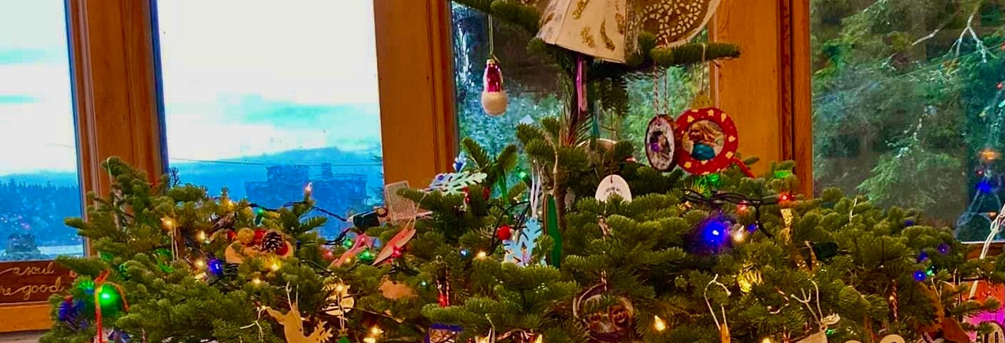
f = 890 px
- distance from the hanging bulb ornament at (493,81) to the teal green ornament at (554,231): 10 inches
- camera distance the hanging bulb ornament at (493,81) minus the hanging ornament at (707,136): 6 inches
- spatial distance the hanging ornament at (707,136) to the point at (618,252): 8 inches
